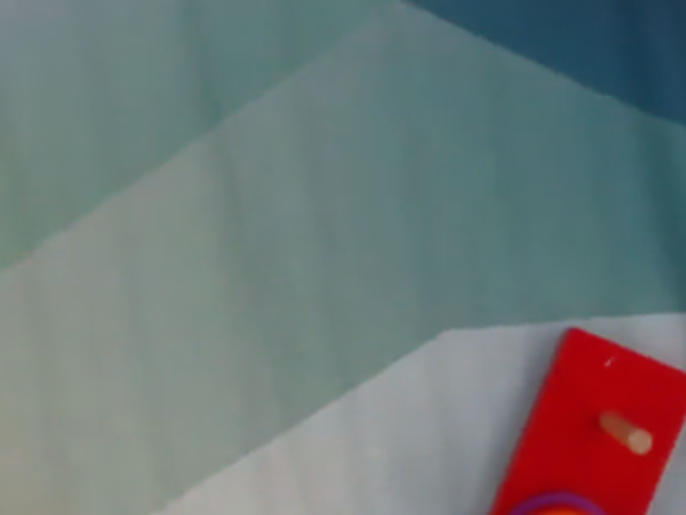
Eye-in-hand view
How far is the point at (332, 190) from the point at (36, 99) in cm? 12.2
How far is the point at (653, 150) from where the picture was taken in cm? 40.6
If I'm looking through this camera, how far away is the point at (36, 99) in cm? 42.0
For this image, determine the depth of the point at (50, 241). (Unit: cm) 41.9
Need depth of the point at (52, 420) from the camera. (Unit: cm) 41.8
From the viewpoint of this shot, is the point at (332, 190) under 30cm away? No.
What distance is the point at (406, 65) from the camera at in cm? 41.2
